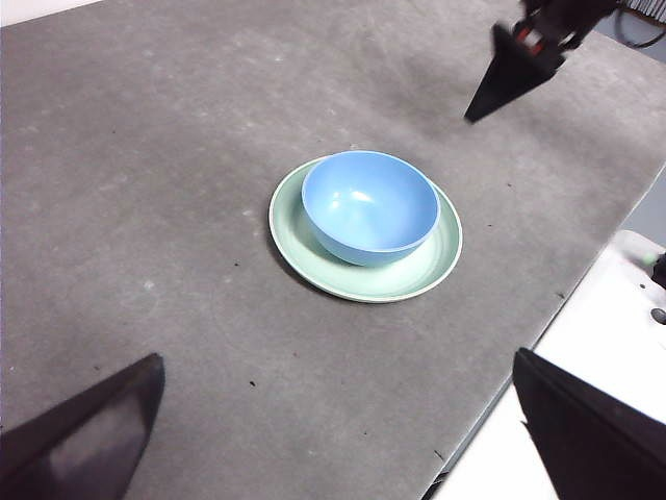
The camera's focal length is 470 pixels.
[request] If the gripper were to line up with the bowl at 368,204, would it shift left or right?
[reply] Right.
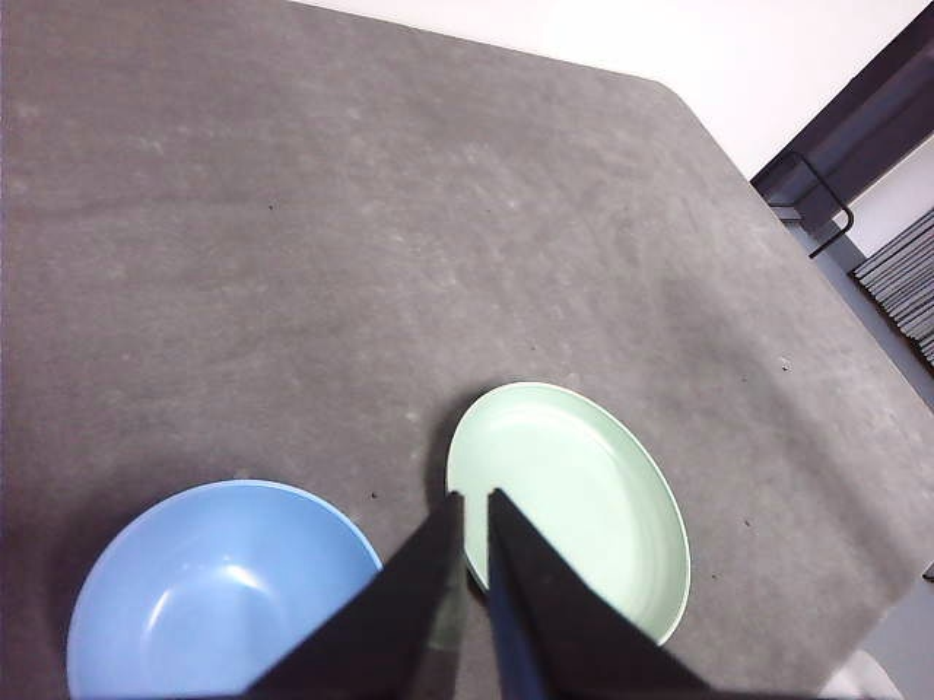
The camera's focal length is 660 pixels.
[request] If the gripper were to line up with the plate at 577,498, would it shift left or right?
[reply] Right.
